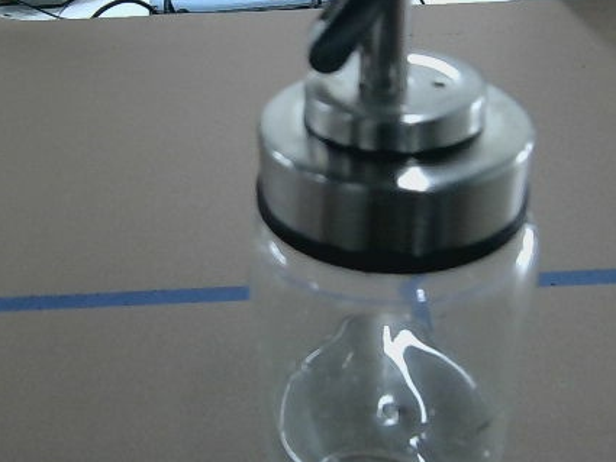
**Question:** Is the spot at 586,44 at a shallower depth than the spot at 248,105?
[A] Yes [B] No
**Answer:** B

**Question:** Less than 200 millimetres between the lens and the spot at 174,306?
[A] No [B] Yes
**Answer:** A

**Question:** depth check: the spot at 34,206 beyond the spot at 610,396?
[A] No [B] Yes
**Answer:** B

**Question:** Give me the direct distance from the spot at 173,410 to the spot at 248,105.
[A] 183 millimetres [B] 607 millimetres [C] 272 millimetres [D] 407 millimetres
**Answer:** C

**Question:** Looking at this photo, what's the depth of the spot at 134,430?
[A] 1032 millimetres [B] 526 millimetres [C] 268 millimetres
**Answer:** C

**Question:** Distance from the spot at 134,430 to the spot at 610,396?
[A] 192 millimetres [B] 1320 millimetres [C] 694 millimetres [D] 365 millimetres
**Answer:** A

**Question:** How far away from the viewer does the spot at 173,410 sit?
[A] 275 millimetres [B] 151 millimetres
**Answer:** A

